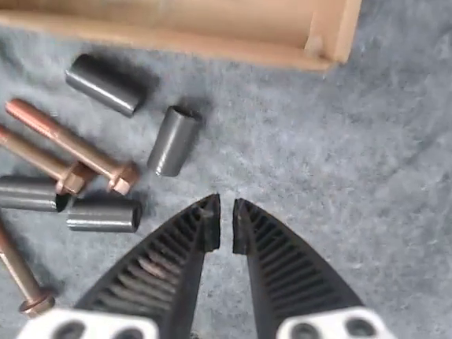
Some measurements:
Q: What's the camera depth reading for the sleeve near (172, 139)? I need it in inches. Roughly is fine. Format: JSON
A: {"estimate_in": 7}
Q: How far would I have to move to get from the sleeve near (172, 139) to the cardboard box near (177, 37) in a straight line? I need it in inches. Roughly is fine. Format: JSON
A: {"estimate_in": 2}
